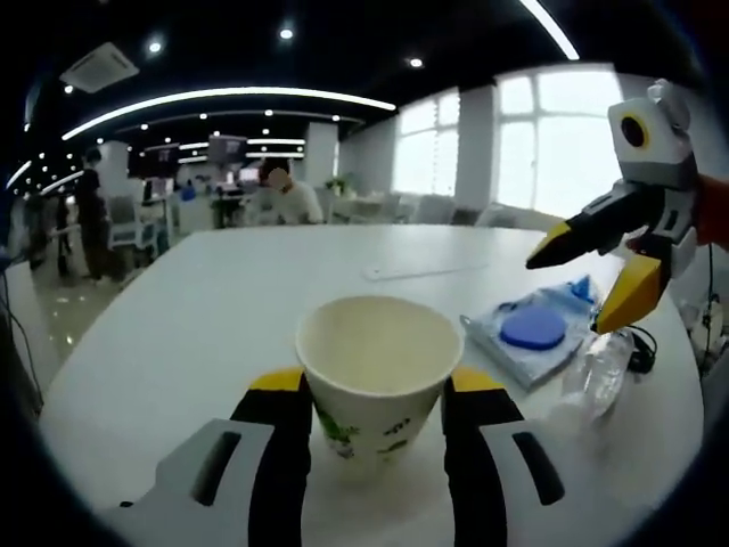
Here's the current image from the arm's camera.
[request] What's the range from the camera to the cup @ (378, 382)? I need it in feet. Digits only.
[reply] 0.4
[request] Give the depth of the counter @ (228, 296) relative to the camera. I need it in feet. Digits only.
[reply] 0.9
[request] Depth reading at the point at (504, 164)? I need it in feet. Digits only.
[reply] 8.0
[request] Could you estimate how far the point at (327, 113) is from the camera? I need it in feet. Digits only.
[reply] 15.0
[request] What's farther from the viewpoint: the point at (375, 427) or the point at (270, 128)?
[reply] point at (270, 128)
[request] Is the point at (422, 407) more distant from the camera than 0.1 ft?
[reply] yes
